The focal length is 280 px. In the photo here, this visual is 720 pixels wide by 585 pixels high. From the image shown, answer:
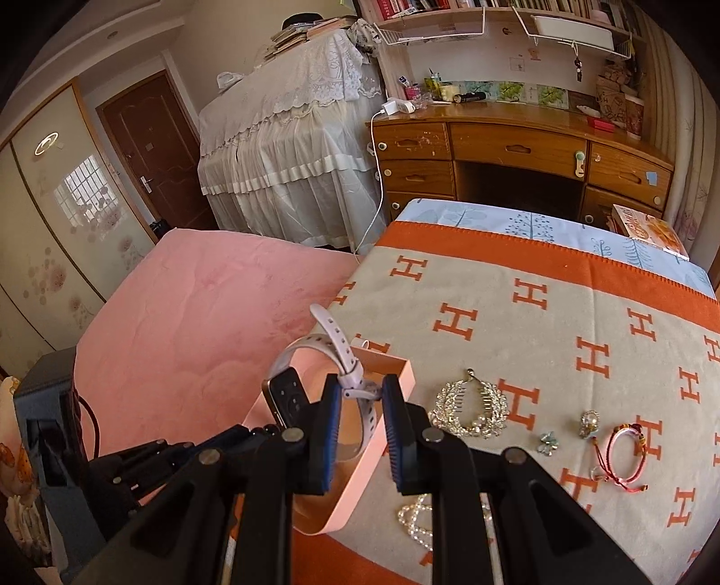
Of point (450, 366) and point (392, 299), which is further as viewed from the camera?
point (392, 299)

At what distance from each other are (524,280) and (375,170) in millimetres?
1056

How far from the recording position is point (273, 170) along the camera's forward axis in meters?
1.26

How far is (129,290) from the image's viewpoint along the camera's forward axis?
1113mm

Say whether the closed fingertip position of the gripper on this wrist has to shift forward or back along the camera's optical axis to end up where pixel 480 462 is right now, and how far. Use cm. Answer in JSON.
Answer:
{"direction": "back", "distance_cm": 6.1}

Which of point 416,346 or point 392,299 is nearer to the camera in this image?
point 416,346

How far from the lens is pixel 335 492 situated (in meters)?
0.21

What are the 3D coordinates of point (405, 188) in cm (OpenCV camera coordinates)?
(19.0, -51.8, 108.3)

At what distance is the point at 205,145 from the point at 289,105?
1036mm

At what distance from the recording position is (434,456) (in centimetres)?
7.1

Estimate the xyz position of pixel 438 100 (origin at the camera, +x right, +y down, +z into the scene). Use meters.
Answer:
(0.357, -0.969, 0.963)

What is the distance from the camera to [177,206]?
2368 millimetres

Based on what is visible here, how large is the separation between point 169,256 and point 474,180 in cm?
144.1

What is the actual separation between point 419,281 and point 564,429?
0.26m

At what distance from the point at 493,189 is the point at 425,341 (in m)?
0.90

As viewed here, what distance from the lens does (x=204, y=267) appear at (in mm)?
885

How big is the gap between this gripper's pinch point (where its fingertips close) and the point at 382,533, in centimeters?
16.7

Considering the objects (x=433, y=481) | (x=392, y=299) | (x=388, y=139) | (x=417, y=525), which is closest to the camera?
(x=433, y=481)

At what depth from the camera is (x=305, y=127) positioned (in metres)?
1.00

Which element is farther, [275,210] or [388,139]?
[275,210]

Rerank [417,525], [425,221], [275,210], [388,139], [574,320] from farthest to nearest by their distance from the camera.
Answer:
[275,210] → [388,139] → [425,221] → [574,320] → [417,525]

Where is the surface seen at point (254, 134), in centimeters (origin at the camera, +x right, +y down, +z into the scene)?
(-58.1, -96.2, 120.4)

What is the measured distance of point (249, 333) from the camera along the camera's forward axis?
0.59 metres

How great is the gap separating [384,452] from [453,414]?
75mm

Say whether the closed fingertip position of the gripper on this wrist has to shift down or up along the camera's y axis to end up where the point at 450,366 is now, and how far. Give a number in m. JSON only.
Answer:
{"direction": "down", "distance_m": 0.022}

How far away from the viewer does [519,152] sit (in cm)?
69.0

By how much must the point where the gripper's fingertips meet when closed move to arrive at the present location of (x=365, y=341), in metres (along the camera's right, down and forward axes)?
(0.004, 0.000, 0.194)
